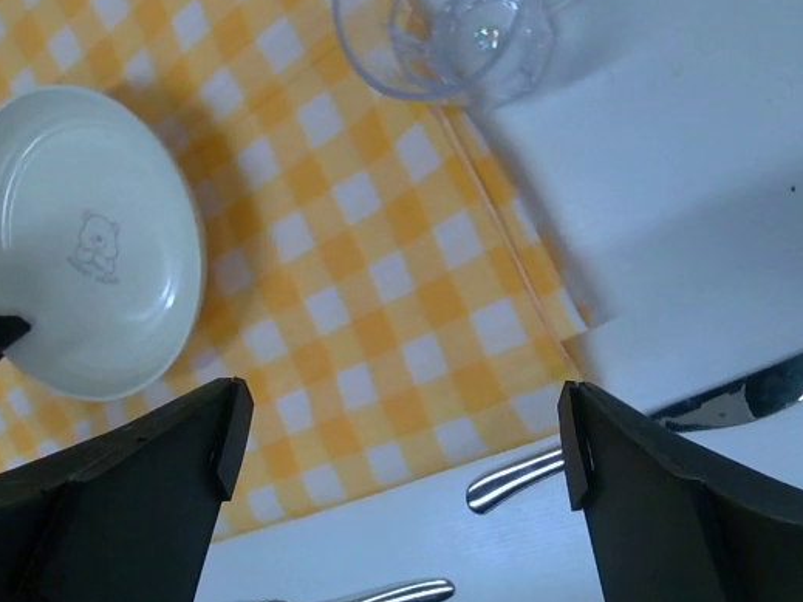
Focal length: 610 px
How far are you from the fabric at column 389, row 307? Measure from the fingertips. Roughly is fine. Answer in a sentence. That's about 21 cm.
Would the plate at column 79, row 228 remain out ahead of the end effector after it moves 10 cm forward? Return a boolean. true
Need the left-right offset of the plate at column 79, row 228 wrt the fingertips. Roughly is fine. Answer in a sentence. I'd say 23 cm left.
